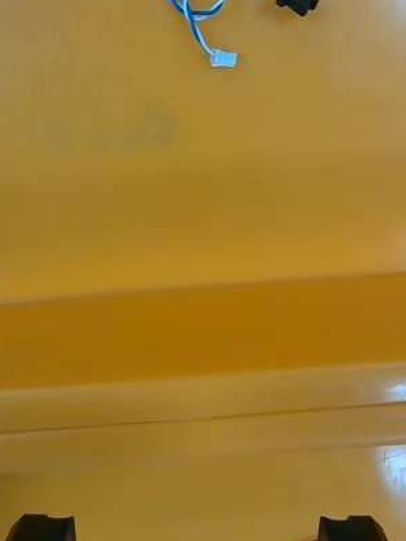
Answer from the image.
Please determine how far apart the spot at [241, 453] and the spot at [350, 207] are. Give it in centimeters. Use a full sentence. The estimated distance from the spot at [350, 207] to the spot at [241, 453] is 10.3 cm.
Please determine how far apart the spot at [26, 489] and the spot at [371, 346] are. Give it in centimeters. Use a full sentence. The estimated distance from the spot at [371, 346] to the spot at [26, 489] is 18.2 cm.
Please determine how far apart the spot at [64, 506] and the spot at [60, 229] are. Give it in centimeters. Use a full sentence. The estimated distance from the spot at [60, 229] to the spot at [64, 506] is 14.0 cm.
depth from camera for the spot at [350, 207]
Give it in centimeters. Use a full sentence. The distance between the lens and the spot at [350, 207] is 21.3 cm.
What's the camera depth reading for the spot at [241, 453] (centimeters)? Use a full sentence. The depth at the spot at [241, 453] is 17.4 cm.
